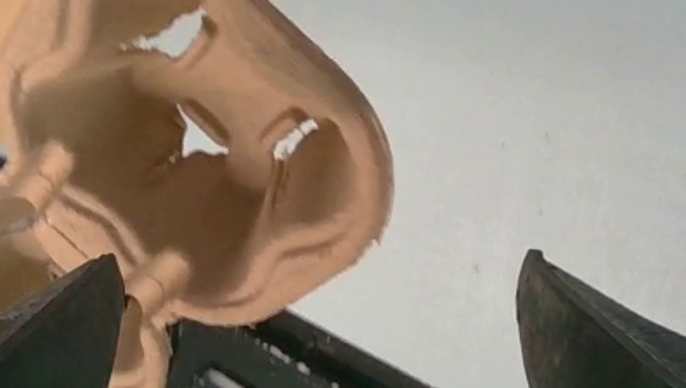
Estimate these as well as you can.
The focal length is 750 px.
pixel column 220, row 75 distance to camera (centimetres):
22
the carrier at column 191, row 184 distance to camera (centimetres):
23
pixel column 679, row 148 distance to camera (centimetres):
37
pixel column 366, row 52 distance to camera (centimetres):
47
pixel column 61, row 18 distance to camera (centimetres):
18
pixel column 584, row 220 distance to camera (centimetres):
40
